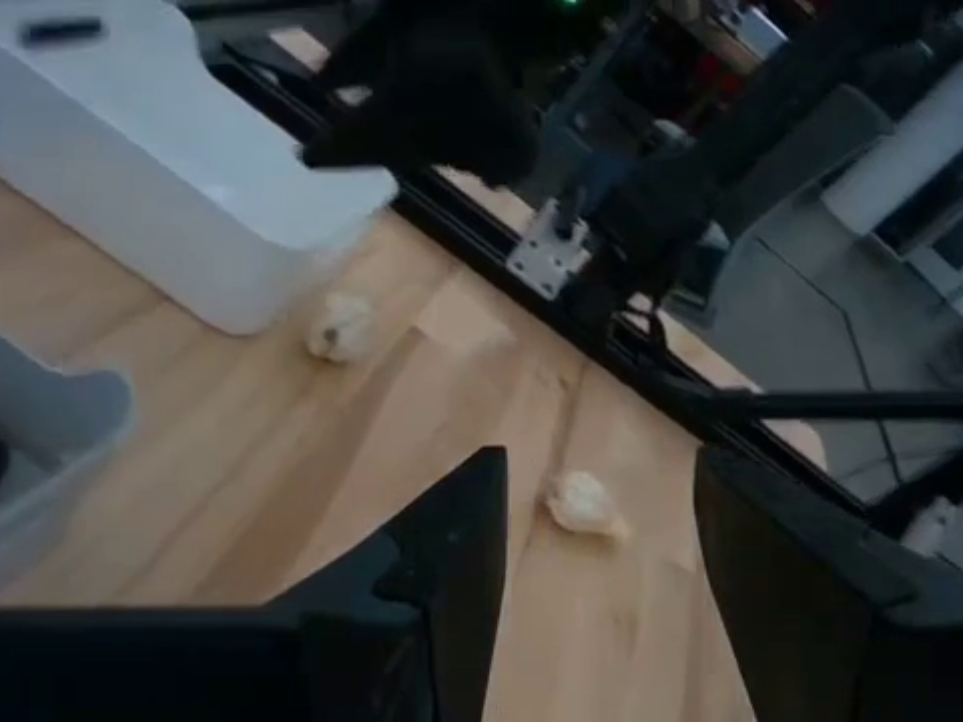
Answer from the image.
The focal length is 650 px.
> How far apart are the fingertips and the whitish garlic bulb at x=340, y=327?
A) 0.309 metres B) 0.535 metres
A
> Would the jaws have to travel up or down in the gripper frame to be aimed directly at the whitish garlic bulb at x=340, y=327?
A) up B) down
B
